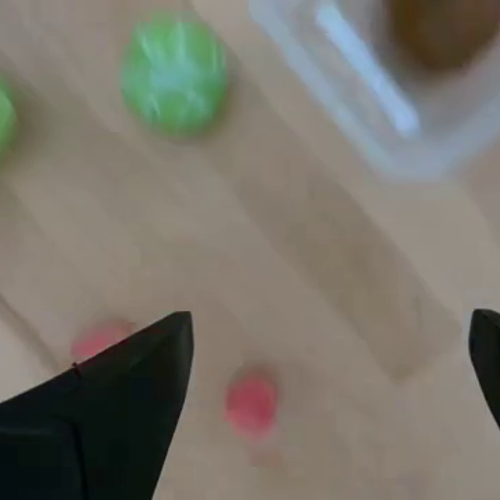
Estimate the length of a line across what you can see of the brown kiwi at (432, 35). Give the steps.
Real span ≈ 4.4 cm
Endpoints: (392, 35), (496, 35)
Apparent span = 496 − 392 = 104 px
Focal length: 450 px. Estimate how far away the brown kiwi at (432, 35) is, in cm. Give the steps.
Depth = focal length × real span / apparent span = 450 × 4.4 / 104 = 19.0 cm
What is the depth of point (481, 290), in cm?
24.2
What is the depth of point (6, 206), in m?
0.25
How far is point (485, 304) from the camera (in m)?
0.24
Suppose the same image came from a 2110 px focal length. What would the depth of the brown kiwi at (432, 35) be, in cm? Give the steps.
Depth = focal length × real span / apparent span = 2110 × 4.4 / 104 = 89.3 cm
